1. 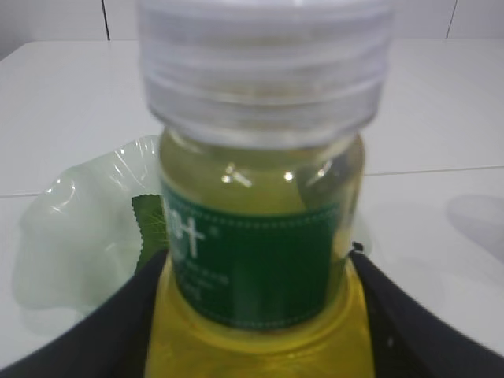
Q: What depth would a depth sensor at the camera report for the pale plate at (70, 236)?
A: It's about 26 cm away.
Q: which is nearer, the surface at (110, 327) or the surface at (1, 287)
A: Looks like the surface at (110, 327).
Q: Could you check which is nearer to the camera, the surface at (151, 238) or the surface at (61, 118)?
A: Should be the surface at (151, 238).
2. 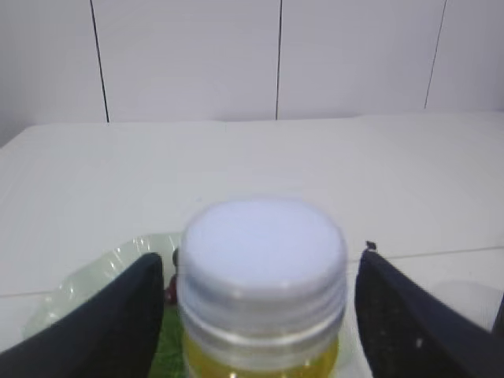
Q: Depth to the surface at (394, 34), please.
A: Maybe 92 cm.
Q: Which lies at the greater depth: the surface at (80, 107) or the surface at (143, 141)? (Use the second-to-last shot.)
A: The farther one is the surface at (80, 107).
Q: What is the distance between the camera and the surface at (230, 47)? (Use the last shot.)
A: 86 cm from the camera.
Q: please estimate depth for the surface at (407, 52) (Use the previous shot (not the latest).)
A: Approximately 83 cm.
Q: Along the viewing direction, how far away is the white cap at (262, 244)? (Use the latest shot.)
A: Somewhere near 8 cm.
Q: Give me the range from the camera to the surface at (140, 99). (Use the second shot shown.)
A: 88 cm.
